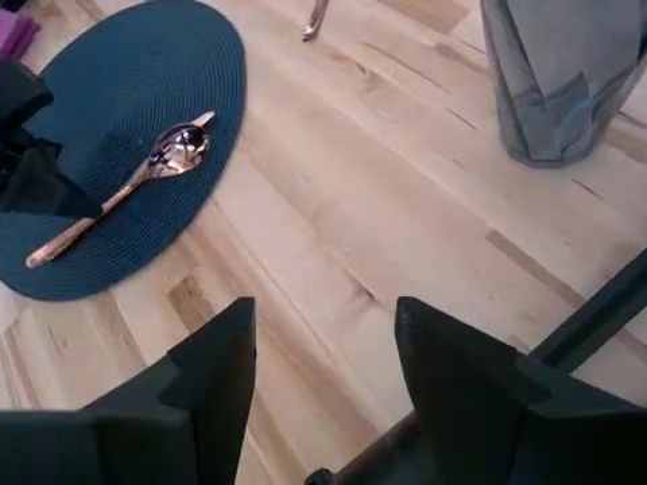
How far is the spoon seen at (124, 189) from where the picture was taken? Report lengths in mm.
428mm
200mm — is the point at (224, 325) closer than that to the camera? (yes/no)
yes
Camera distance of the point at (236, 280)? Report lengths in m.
0.353m
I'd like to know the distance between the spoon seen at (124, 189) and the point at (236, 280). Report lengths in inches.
6.8in
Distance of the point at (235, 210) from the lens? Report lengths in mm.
378mm
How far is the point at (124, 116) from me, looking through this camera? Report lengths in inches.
18.6in
